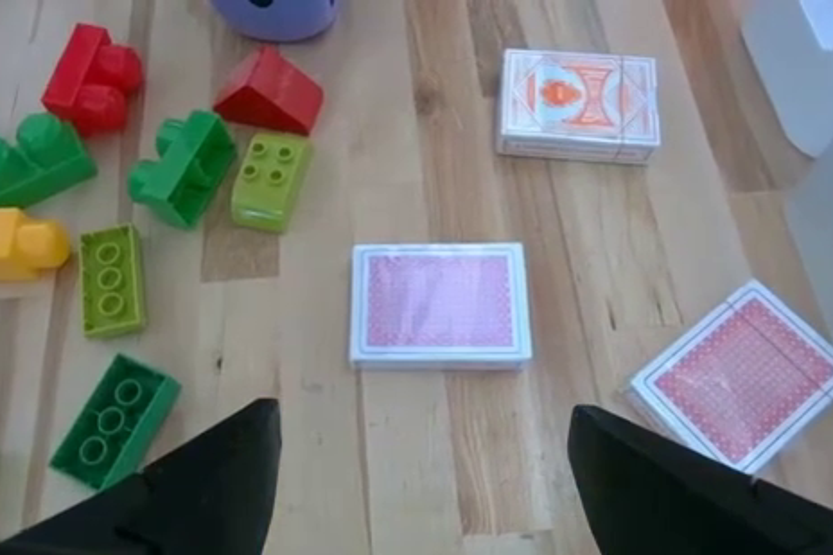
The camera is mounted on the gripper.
Operator: I'd like the distance from the camera to the bricks.
A. 14.1cm B. 29.4cm C. 61.5cm
Robot: B
Operator: gripper aperture needed for the bricks?
A. 3.8cm B. 2.2cm
Robot: A
Operator: Whats the length of one of the bricks
A. 6.4cm B. 14.1cm C. 3.0cm
Robot: A
